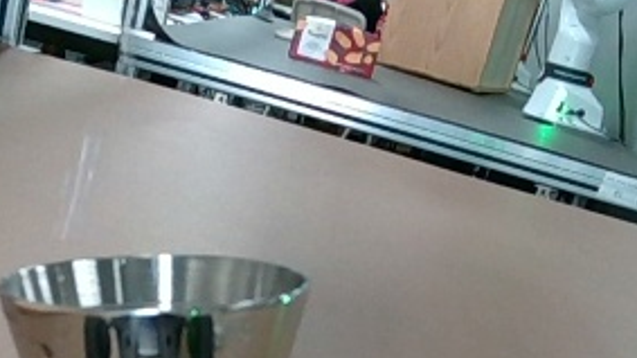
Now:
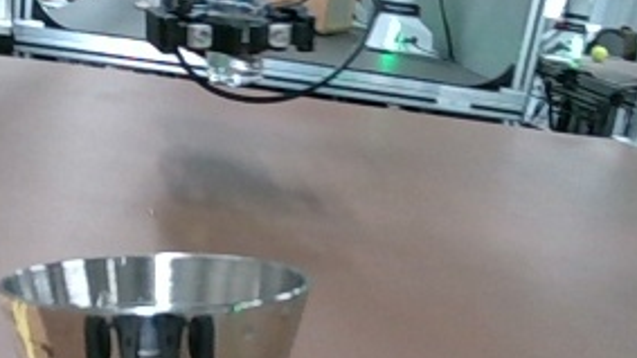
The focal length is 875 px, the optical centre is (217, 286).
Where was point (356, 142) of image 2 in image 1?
[484, 241]
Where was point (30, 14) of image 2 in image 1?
[141, 24]
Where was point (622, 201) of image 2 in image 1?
out of view
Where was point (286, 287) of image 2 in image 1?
moved
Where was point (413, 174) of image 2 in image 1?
[556, 307]
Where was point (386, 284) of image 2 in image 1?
out of view
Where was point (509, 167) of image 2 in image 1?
out of view
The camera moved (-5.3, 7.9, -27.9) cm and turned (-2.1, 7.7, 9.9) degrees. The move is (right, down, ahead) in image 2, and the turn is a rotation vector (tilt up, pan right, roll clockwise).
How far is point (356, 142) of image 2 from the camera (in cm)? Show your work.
Same point in image 1: (484, 241)
Lens distortion: small
Without the rotation = (484, 241) rotated by (2.1, -7.7, -9.9) degrees = (347, 177)
Disparity in y = 177 - 142 = 35 px
Pixels from centre = 177 - 286 = -109 px
Depth = (focal length × move down - pixels from centre × move ahead) / disparity = (875 × 7.9 - (-109) × (-27.9)) / 35 = (6912.5 - 3041.1) / 35 = 3871.4 / 35 = 110.6 cm
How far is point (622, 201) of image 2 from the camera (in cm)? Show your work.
Same point in image 1: out of view, so can't triangulate
Estimated depth ≈ 99.5 cm
